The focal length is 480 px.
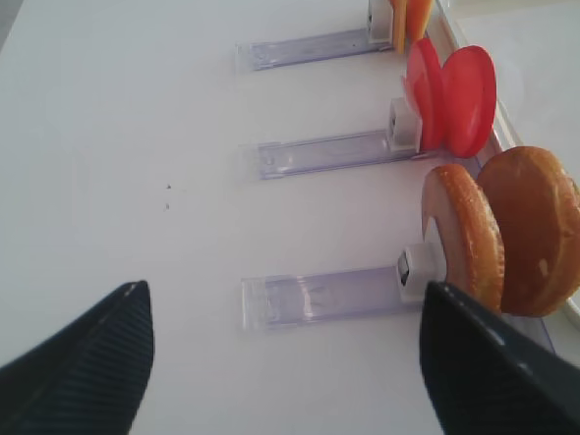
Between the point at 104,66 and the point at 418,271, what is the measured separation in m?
0.39

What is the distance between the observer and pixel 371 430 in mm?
289

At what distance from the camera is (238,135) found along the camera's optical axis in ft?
1.40

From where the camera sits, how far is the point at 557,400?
0.07 metres

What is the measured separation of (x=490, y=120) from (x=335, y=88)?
0.16 metres

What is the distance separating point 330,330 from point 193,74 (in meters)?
0.30

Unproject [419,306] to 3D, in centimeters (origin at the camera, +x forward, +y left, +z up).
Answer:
(32.3, -8.5, -5.9)

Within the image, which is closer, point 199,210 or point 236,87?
point 199,210

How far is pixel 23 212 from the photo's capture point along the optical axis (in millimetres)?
406

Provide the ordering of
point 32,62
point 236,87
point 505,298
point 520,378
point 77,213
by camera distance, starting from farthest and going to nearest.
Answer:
point 32,62
point 236,87
point 77,213
point 505,298
point 520,378

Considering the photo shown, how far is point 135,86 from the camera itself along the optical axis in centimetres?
47.7

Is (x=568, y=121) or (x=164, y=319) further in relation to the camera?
(x=568, y=121)

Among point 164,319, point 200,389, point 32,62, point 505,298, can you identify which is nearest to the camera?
point 505,298

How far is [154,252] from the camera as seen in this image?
37.0 cm

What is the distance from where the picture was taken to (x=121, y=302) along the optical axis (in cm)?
10.2

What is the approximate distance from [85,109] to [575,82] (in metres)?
0.45

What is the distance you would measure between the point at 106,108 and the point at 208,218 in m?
0.18

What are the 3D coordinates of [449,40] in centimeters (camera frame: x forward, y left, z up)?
(44.3, -14.8, 16.4)

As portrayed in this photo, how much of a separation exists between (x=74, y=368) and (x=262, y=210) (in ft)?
0.99

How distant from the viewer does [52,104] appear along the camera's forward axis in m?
0.48

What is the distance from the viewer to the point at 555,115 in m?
0.40

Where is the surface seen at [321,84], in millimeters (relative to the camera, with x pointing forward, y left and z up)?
(449, -30, 125)

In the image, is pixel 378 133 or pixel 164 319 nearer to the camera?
pixel 164 319
